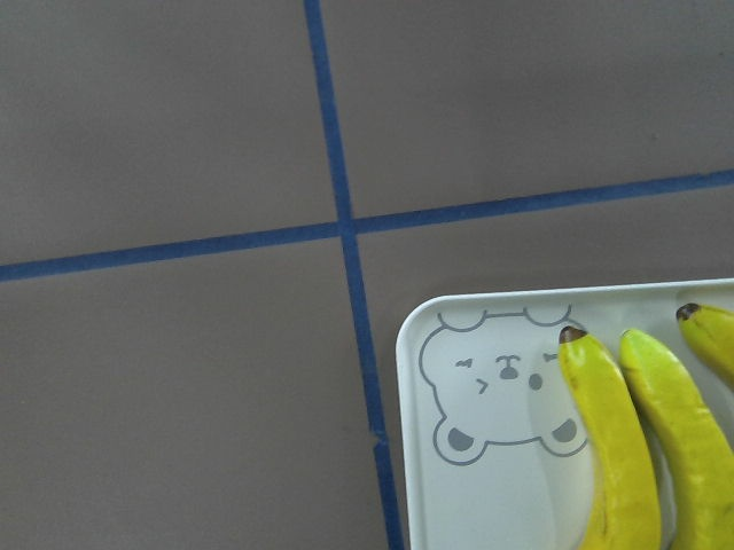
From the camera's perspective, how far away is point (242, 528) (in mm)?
337

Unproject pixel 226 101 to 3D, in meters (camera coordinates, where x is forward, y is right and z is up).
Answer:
(0.332, -0.088, 0.110)

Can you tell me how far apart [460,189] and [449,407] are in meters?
0.139

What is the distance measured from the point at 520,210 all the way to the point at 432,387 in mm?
127

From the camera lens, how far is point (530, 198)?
342 millimetres

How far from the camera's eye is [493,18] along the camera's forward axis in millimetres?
339

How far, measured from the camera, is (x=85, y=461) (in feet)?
1.088

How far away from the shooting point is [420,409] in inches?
13.31

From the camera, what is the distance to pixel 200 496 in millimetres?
335

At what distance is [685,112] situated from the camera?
1.136 feet

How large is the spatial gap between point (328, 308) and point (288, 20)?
0.598 feet

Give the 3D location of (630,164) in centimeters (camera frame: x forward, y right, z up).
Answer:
(34.5, 17.0, 7.4)

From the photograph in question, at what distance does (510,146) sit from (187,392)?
0.844 ft

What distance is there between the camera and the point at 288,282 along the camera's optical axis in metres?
0.336

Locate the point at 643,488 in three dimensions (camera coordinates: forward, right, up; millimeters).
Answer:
(310, 161, -123)

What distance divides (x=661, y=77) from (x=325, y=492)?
344 mm

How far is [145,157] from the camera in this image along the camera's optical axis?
0.330m

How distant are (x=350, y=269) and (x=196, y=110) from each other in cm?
13.7
